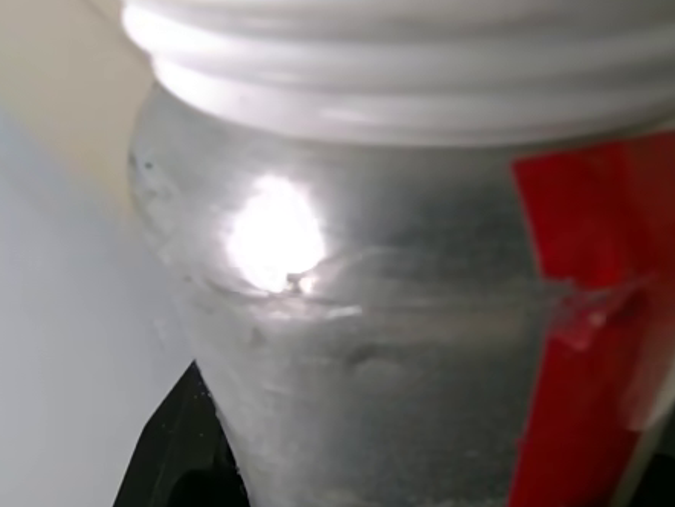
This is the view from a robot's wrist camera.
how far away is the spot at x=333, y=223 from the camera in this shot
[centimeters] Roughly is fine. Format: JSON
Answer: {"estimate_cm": 6}
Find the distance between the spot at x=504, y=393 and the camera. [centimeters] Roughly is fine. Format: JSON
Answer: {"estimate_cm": 6}
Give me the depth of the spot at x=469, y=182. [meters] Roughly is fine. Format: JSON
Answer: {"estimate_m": 0.06}
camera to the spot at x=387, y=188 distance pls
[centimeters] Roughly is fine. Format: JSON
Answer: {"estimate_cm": 6}
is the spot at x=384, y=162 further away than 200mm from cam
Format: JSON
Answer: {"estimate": false}
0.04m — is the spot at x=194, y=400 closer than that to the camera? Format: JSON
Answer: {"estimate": false}
